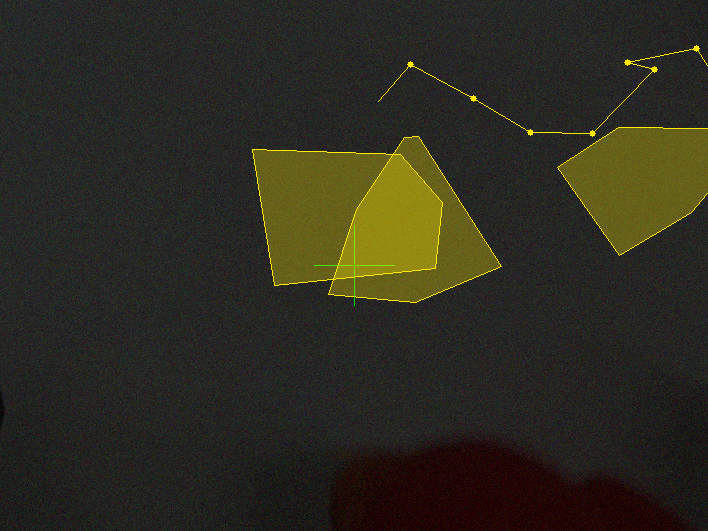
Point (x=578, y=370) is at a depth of 0.157 m.
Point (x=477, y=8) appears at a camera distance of 0.194 m.
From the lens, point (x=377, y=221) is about 0.175 m away.
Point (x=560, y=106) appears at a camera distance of 0.181 m.
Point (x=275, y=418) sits 0.160 m from the camera.
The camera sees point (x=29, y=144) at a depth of 0.193 m.
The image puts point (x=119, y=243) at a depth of 0.180 m.
